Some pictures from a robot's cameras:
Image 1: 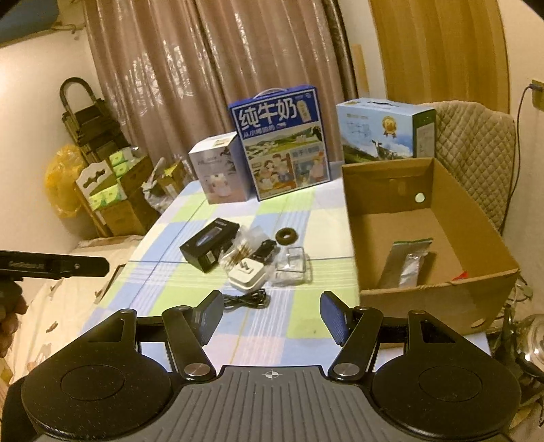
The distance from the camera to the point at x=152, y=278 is 56.5 cm.
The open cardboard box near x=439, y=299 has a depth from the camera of 22.9 cm.
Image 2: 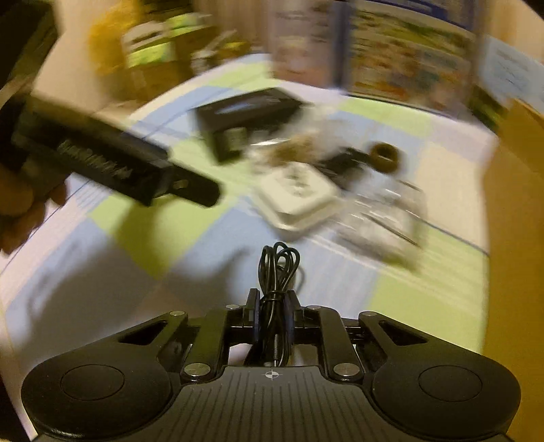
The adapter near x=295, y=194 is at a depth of 19.9 cm.
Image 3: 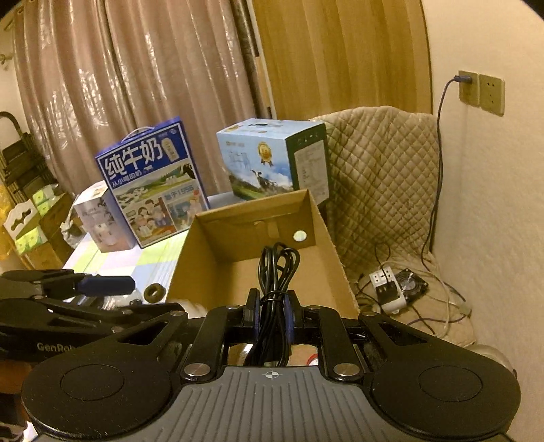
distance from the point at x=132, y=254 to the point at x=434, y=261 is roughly 98.0 cm
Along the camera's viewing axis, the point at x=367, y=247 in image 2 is 19.4 cm out.
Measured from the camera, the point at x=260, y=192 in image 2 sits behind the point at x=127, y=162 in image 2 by 11.4 cm.
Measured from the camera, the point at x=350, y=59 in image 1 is 117.4 cm away.
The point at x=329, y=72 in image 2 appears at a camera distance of 38.1 cm.
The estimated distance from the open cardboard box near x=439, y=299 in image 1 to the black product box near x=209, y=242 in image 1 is 45.0 cm.
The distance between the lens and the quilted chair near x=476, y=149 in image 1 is 59.6 cm.
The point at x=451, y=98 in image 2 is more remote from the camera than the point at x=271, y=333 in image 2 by 20.5 cm.
